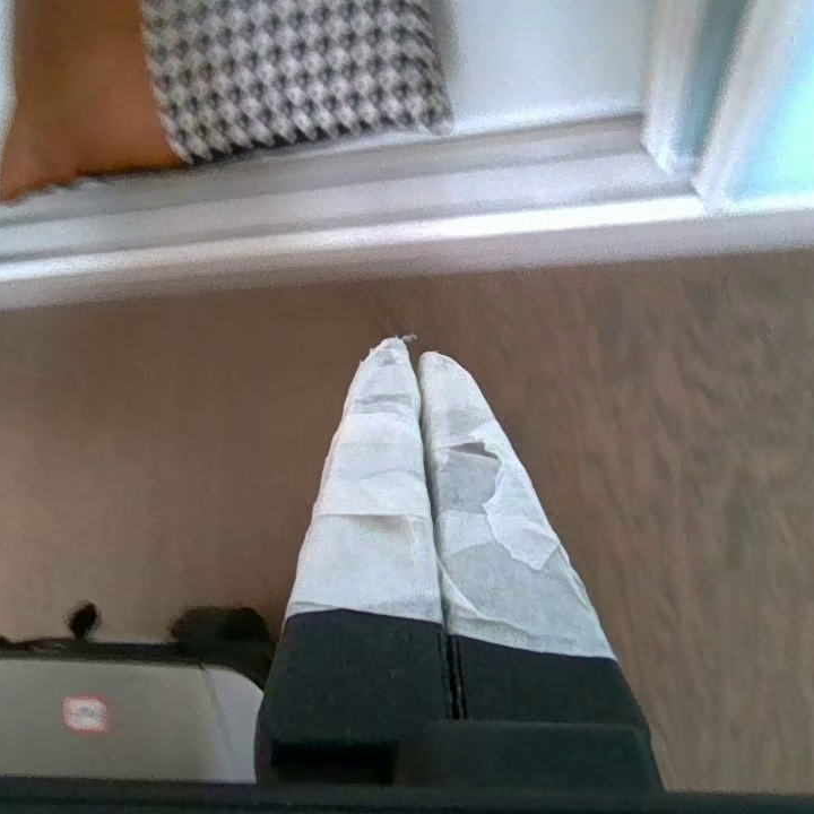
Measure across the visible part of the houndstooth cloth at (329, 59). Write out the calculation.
Physical size ≈ 23.7 cm
Endpoints: (153, 83), (432, 46)
Apparent size = √((432 − 153)² + (83 − 46)²) = 281 px
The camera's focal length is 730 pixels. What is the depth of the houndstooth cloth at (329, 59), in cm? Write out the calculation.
Depth = focal length × physical size / apparent size = 730 × 23.7 / 281 = 61.6 cm
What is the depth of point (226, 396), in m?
0.786
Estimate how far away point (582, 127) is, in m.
0.622
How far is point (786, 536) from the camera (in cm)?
61.7
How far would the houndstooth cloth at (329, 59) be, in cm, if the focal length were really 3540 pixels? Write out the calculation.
Depth = focal length × physical size / apparent size = 3540 × 23.7 / 281 = 298.6 cm
